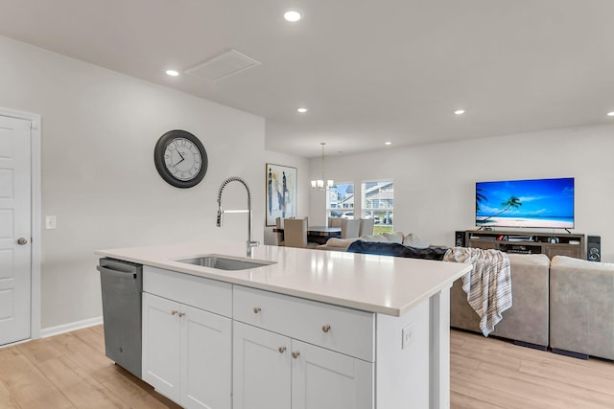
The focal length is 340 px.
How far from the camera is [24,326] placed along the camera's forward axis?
2895 mm

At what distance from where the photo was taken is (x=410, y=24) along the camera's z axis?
2588 mm

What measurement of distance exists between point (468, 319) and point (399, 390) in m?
2.18

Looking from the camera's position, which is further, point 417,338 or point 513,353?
point 513,353

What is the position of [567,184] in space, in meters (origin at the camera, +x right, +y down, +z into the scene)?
(4.36, -0.34, 5.68)

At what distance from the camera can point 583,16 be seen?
8.16 ft

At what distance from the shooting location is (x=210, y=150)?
4395 mm

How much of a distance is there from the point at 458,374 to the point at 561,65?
10.0ft

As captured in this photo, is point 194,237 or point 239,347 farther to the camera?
point 194,237

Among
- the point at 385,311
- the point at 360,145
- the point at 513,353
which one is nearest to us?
the point at 385,311

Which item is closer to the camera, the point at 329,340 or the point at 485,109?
the point at 329,340

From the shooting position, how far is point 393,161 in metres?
7.67

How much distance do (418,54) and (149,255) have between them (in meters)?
2.79

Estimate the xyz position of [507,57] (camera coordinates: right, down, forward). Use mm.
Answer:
(1854, -1354, 3129)

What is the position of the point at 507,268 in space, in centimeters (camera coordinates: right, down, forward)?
(170, 55, 288)

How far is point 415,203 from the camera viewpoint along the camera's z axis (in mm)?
7344

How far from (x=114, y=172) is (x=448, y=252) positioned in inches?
132

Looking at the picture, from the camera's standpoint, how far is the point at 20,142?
2.87m

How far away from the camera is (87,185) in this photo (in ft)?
10.8

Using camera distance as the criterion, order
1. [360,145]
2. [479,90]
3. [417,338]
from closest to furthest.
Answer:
[417,338] → [479,90] → [360,145]

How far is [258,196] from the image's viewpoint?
16.4 feet

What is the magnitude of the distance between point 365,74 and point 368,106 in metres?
1.13

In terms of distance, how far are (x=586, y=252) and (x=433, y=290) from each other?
18.9 ft
